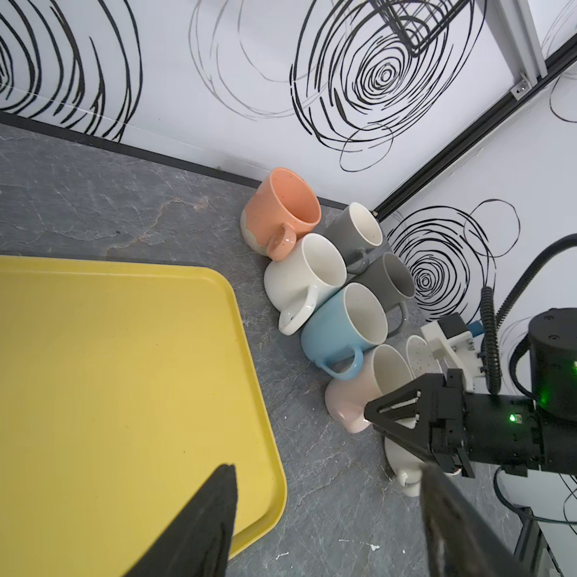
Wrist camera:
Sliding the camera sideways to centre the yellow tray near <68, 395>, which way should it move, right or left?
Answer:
left
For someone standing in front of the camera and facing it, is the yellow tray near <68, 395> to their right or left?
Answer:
right
